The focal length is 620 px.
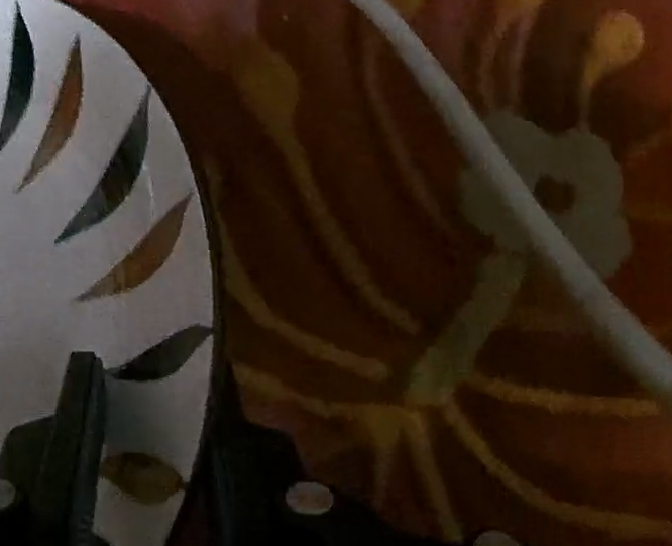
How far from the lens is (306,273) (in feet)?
0.47

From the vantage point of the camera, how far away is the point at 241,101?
152 millimetres

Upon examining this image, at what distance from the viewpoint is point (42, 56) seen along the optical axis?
0.13 m

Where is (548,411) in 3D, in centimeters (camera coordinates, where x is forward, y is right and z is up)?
(13.9, 5.2, -3.2)

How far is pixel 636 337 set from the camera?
0.309 ft

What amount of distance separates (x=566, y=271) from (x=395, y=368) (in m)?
0.05

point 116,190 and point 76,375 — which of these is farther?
point 116,190

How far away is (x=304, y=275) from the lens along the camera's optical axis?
5.70 inches

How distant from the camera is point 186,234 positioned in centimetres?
11.6

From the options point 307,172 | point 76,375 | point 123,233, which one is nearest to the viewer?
point 76,375

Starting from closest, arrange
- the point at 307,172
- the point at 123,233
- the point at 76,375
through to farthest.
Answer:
the point at 76,375
the point at 123,233
the point at 307,172

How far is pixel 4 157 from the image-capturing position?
14.1 centimetres

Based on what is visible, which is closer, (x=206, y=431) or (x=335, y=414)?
(x=206, y=431)

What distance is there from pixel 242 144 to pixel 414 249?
0.162 feet

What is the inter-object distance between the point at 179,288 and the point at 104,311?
2.5 cm

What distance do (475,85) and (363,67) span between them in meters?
0.03

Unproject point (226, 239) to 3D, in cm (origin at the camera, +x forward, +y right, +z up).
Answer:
(14.6, -2.6, 0.8)

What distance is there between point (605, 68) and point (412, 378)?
100 millimetres

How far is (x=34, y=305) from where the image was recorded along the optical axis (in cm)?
13.3

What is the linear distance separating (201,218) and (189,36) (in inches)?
2.76

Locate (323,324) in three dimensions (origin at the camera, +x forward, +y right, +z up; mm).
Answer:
(143, -3, -12)

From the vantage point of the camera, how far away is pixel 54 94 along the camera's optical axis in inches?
5.32

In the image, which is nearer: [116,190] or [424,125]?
[116,190]
